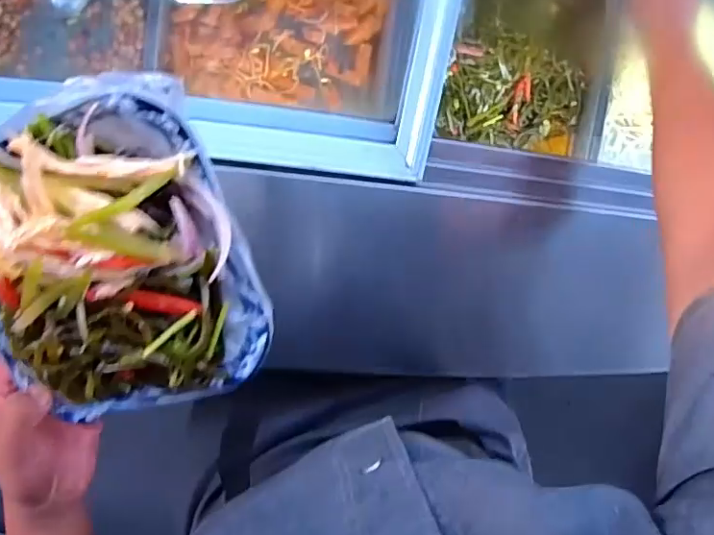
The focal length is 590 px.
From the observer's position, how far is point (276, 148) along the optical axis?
0.469 meters

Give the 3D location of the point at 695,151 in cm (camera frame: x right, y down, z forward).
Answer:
(24.6, -8.0, 37.5)

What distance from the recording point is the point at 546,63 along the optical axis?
691 mm

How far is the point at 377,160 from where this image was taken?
0.501 m

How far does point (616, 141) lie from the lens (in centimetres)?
77.6

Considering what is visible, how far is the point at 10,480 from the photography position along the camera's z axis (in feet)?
1.089

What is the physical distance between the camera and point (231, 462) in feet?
1.624

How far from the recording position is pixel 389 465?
358mm

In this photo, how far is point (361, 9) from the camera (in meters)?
0.641

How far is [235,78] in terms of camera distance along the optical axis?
65.1 centimetres
